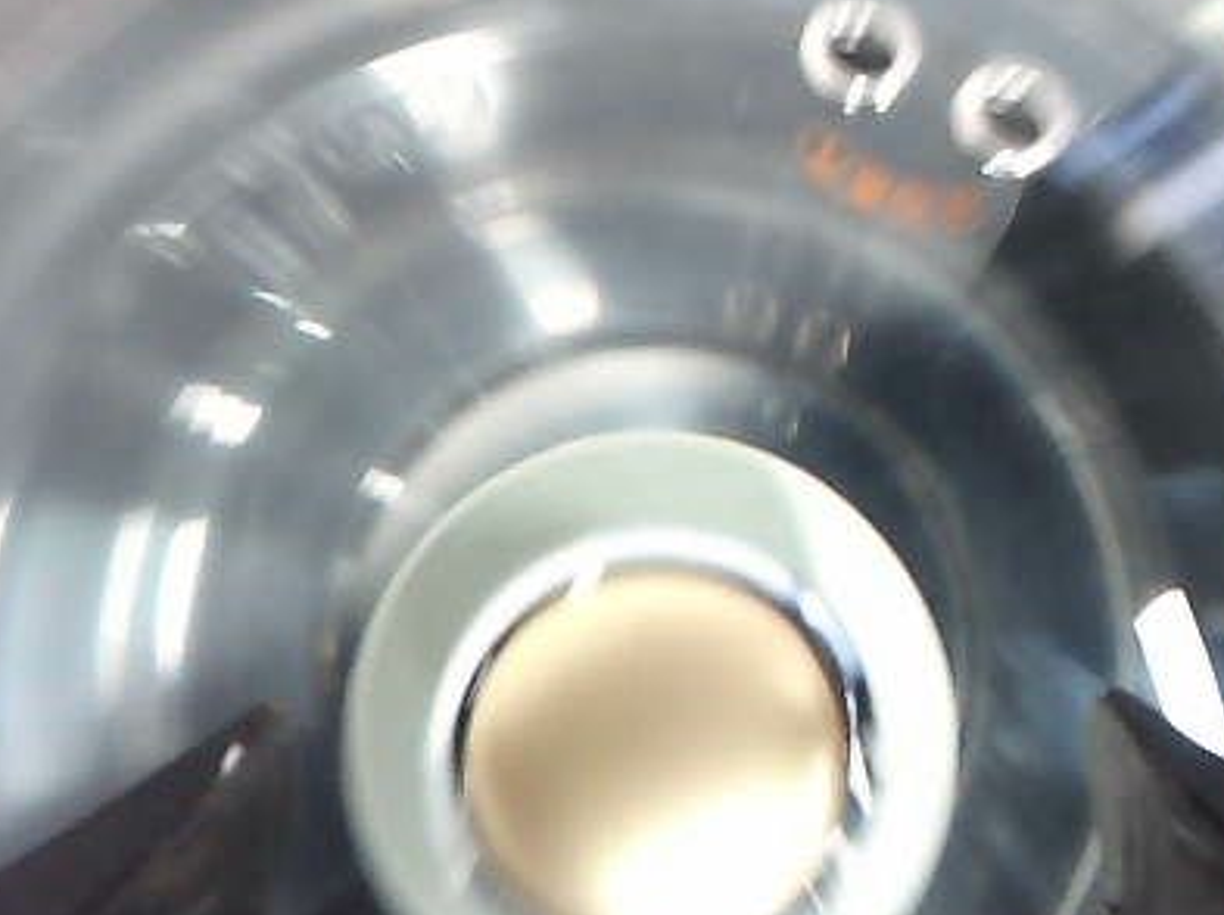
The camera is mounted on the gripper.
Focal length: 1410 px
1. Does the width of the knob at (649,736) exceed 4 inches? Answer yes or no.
no
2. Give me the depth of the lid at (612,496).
15.2 centimetres
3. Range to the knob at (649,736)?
14.1 centimetres
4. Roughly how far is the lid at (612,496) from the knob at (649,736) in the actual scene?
2.6 centimetres
